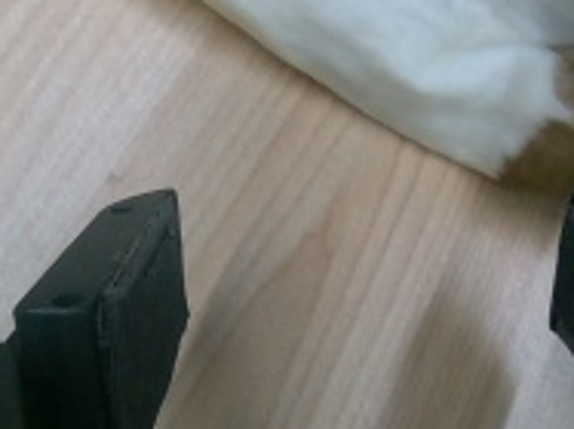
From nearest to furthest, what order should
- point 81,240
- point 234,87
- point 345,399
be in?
point 81,240
point 345,399
point 234,87

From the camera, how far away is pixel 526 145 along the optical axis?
0.386 feet

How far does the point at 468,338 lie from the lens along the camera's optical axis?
0.381ft

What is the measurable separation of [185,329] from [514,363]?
58 millimetres

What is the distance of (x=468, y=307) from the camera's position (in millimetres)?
118

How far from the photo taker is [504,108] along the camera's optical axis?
117 mm

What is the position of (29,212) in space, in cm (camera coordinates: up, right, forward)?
(0.0, -4.6, 12.1)

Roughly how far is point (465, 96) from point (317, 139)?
0.029 metres

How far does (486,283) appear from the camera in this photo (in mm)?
120

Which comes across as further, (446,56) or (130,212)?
(446,56)

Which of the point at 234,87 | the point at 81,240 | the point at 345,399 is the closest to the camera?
the point at 81,240

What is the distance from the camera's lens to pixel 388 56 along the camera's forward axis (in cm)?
12.2

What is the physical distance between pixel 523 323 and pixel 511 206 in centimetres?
2.3

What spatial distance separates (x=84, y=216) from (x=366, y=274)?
2.04 inches

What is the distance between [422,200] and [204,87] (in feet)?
0.156

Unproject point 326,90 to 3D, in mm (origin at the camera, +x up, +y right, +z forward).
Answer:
(25, 8, 133)

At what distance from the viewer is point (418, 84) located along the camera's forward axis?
4.77 inches

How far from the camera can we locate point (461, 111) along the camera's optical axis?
120 millimetres

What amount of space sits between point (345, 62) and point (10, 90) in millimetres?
64

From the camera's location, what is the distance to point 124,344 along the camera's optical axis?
0.075 meters

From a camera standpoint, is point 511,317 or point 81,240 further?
point 511,317

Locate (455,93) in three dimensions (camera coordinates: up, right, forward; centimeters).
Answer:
(2.2, 3.0, 11.9)

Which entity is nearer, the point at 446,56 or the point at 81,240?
the point at 81,240
